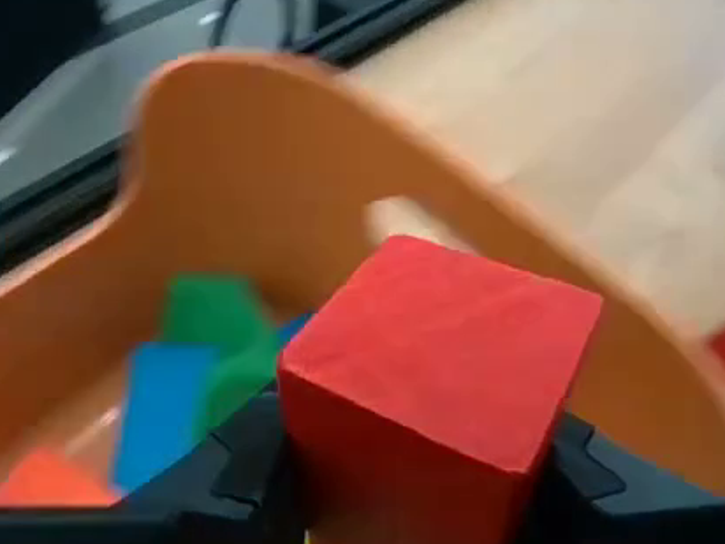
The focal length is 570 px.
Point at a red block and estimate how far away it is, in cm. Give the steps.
Location: (430, 363)
Edges: (278, 375), (534, 473)
Size in the image = sqrt((534 - 278)**2 + (473 - 375)**2) = 274 px
Real size ~ 3.1 cm
Depth = focal length * real size / size in the image = 570 * 3.1 / 274 = 6.4 cm
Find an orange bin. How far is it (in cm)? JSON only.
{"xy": [270, 152], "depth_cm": 17.7}
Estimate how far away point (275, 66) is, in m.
0.158
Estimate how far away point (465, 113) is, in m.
0.331
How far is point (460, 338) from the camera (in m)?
0.071
